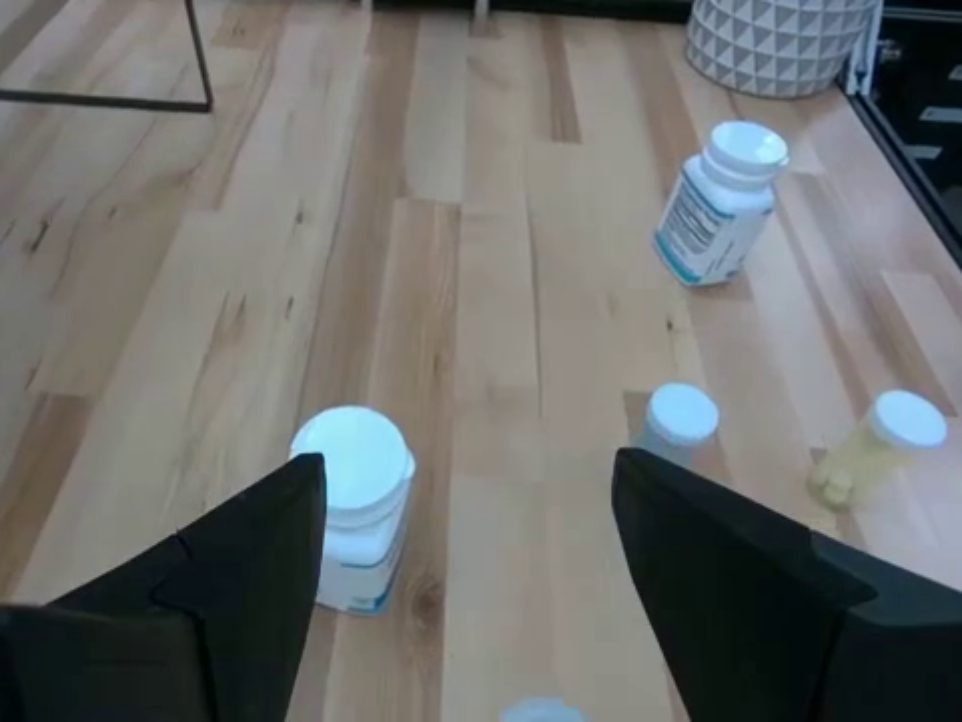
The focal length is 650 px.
From the hand camera's perspective, the white bottle is offset from the gripper centerline by 0.054 m down.
The left/right gap between the gripper fingers and the white bottle measures 0.028 m to the left.
Along the gripper's pointing direction, the white bottle lies ahead of the fingertips by 0.078 m.
